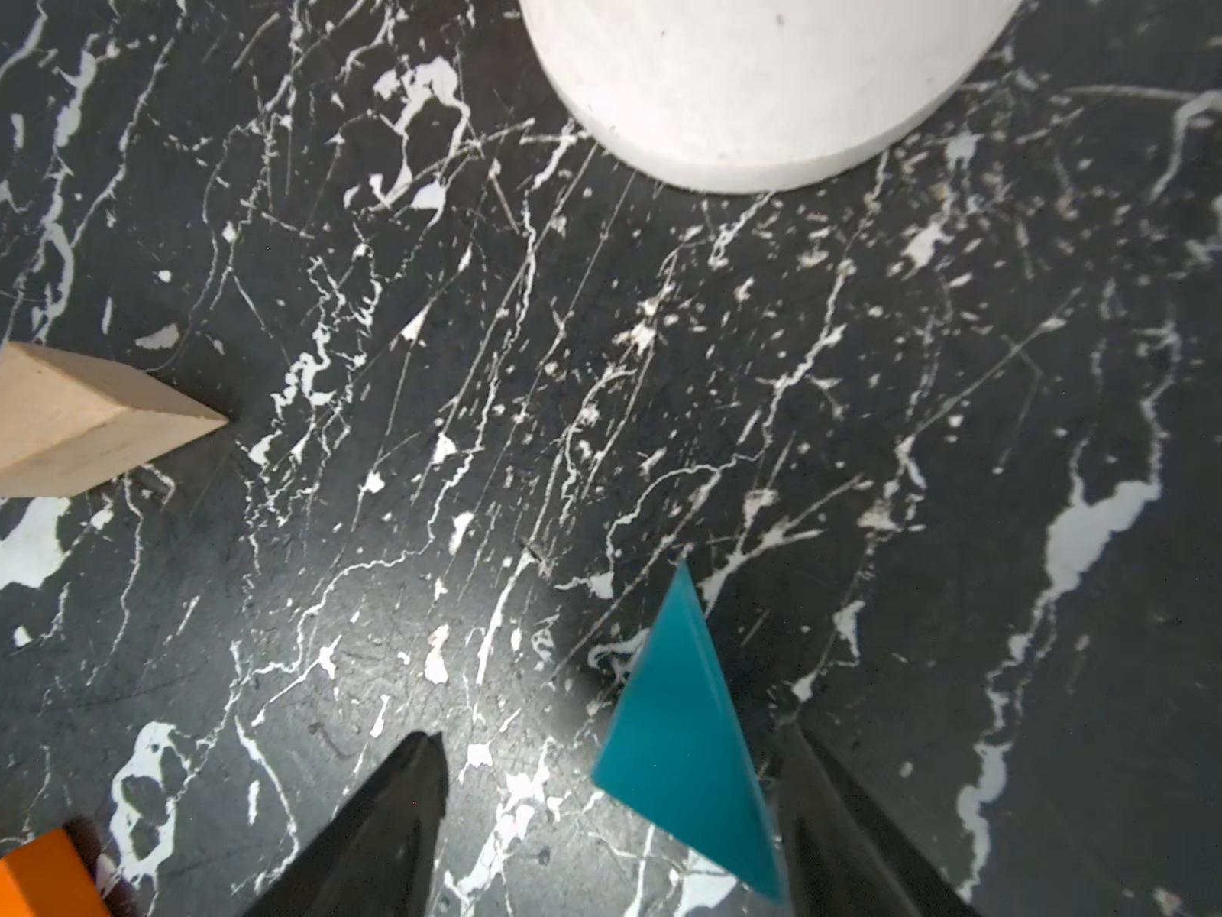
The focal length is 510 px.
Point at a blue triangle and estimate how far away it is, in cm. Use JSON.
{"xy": [674, 766], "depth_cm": 9.4}
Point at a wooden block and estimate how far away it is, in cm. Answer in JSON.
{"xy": [74, 418], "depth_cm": 12.2}
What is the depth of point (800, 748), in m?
0.093
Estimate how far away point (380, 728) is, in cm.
13.7
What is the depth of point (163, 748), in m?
0.148
